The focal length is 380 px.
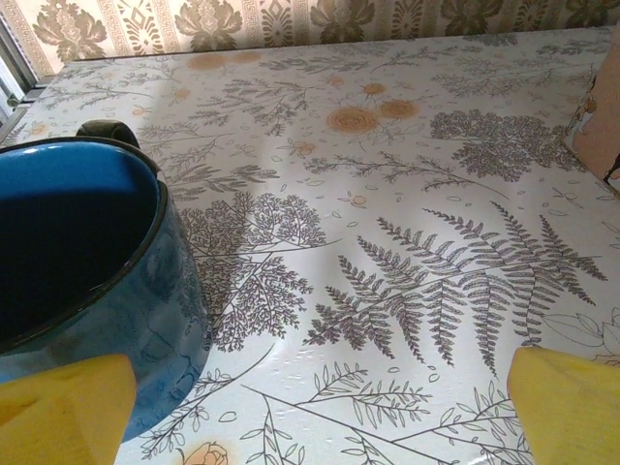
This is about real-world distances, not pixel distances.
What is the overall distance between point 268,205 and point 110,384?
160 mm

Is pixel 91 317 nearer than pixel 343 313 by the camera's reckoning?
Yes

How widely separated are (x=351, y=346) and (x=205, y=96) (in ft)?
0.862

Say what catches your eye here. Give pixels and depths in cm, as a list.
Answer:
- blue cup (77,282): 15.9 cm

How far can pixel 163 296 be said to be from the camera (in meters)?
0.115

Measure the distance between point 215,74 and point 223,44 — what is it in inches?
2.84

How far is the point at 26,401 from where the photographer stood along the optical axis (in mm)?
72

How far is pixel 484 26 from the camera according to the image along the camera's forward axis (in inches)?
16.66

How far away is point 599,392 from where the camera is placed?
68 mm

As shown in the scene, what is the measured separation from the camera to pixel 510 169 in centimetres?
25.5

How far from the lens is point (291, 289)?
193mm

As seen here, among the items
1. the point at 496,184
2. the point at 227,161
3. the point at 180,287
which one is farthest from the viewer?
the point at 227,161

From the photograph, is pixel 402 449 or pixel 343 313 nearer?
pixel 402 449

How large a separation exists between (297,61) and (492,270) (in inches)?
11.23

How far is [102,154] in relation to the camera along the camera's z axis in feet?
0.424

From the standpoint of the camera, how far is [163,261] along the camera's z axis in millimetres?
110

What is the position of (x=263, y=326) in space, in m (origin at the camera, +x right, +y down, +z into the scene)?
(-0.023, 0.045, 0.179)

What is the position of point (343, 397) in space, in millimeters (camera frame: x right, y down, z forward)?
(12, 68, 156)
